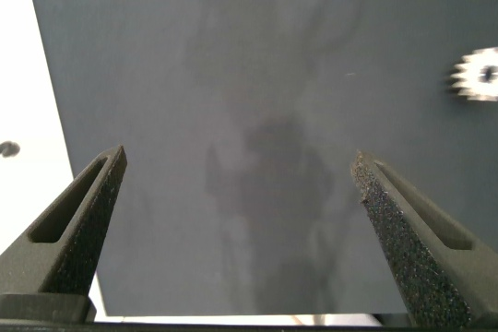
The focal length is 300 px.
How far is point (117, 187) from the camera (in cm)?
11.7
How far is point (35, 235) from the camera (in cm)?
7.8
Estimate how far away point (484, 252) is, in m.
0.077
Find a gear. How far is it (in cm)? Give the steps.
Location: (483, 75)
Opposite edges: (480, 50), (480, 100)
Size in pixels = 100 − 50 = 50 px
Physical size ≈ 4.0 cm
Distance from the camera = focal length × physical size ÷ size in pixels = 300 × 4.0 ÷ 50 = 24.0 cm
